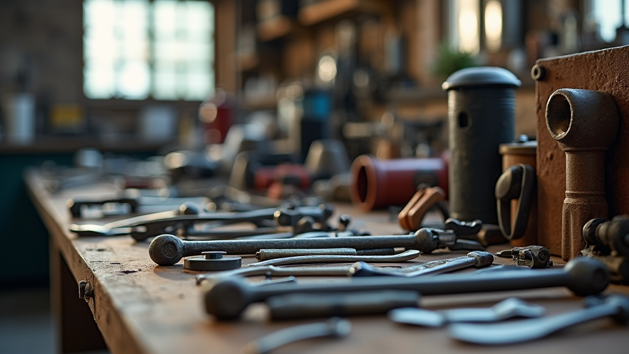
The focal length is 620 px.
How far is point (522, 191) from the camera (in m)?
1.032
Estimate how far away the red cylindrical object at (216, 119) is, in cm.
420.7
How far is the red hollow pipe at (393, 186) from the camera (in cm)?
164.4
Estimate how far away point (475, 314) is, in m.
0.603
